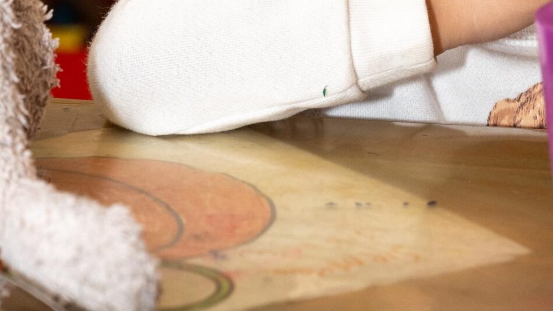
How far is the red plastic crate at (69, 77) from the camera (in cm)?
319.3
